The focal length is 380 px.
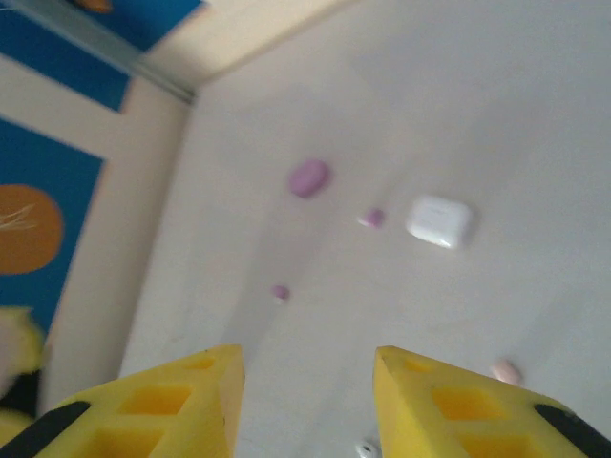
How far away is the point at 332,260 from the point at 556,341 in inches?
9.33

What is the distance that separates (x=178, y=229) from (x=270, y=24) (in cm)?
42.8

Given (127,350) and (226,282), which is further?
(127,350)

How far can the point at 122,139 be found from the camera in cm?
81.8

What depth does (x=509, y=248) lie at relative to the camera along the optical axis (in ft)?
1.06

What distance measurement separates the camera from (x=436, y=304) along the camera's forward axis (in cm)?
35.0

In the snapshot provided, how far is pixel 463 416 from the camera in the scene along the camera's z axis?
7.2cm

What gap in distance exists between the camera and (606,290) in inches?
10.59

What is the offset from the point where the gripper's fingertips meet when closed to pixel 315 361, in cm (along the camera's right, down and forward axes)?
(1.2, 11.6, 33.1)

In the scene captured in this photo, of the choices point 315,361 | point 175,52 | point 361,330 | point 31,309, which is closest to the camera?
point 361,330

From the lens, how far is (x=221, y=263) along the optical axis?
1.995 ft

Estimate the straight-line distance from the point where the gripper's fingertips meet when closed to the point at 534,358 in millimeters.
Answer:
269

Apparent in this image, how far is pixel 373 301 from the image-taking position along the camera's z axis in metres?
0.40

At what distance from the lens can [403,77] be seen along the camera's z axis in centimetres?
46.4

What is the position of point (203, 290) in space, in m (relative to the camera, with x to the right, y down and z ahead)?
(-0.165, 0.102, 0.622)

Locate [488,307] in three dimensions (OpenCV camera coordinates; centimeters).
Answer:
(15.8, 6.7, 31.9)

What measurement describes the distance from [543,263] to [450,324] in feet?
0.30

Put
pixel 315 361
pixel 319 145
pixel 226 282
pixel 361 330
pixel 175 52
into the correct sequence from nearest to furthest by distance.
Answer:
pixel 361 330, pixel 315 361, pixel 319 145, pixel 226 282, pixel 175 52

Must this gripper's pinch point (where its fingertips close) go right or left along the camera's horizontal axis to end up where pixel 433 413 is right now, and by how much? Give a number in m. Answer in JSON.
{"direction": "right", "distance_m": 0.020}

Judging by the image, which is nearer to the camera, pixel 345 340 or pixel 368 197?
pixel 345 340

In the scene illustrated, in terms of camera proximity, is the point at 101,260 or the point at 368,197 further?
the point at 101,260

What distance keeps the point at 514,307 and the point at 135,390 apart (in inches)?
12.40

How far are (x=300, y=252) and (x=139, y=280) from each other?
49.5 centimetres

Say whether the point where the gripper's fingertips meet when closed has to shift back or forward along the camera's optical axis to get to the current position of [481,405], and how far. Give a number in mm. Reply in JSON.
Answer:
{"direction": "back", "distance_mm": 25}

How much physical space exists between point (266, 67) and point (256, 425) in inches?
23.64

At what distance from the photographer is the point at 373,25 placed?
1.748ft

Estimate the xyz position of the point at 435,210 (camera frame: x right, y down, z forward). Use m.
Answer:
(0.126, -0.018, 0.357)
